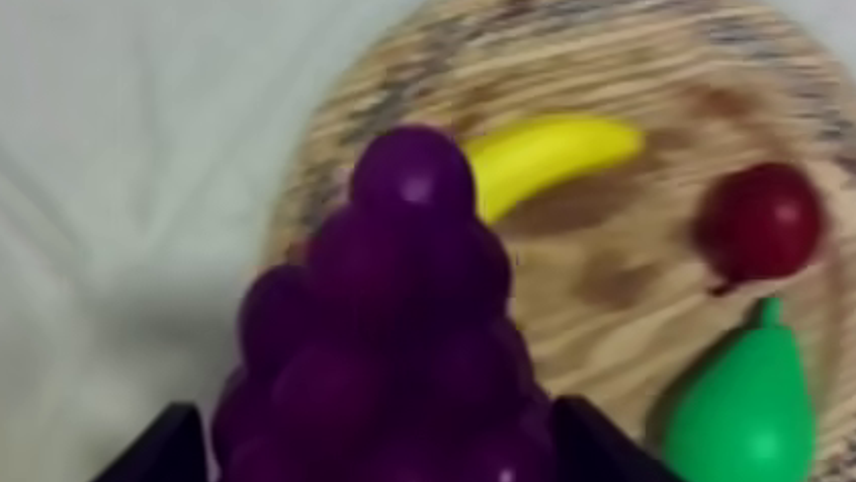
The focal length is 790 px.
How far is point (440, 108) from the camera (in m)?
0.350
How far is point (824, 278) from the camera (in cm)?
32.3
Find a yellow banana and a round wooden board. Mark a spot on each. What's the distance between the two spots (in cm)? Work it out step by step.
Yellow banana: at (549, 146), depth: about 31.6 cm
Round wooden board: at (612, 35), depth: about 33.6 cm
Difference across the image: about 6.8 cm
Depth difference = 33.6 - 31.6 = 2.0 cm
Total distance = sqrt(difference across the image^2 + depth difference^2) = sqrt(6.8^2 + 2.0^2) = 7.1 cm
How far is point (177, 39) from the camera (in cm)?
38.1
